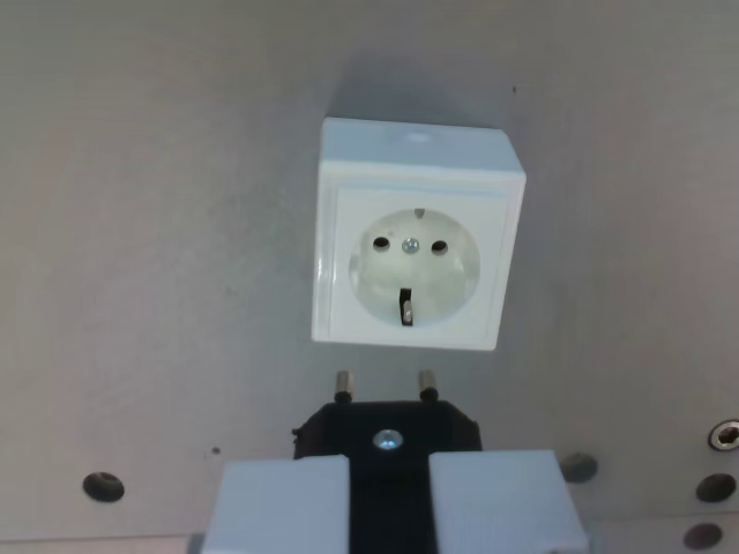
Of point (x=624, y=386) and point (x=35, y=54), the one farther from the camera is point (x=624, y=386).
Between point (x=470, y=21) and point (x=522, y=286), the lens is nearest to point (x=470, y=21).
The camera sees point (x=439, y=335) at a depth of 22.0 cm.
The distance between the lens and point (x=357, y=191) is 19.7 cm.
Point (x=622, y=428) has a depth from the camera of 30.0 cm.
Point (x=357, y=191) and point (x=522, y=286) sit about 9.8 cm from each other.
